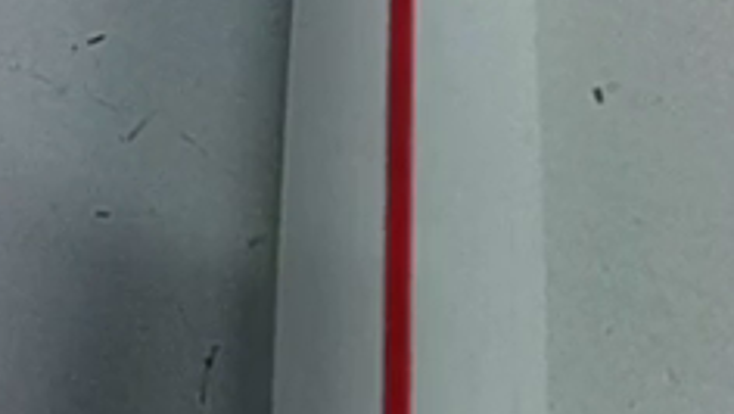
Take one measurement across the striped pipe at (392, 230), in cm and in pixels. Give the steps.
Actual size ~ 2.7 cm
Opposite edges: (278, 230), (542, 230)
Size in the image = 542 - 278 = 264 px
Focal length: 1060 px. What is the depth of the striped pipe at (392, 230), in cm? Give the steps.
Depth = focal length * actual size / size in the image = 1060 * 2.7 / 264 = 10.8 cm
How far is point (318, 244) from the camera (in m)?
0.103
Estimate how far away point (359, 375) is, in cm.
9.7
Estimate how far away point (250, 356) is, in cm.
11.0
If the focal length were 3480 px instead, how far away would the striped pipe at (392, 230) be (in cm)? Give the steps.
Depth = focal length * actual size / size in the image = 3480 * 2.7 / 264 = 35.6 cm
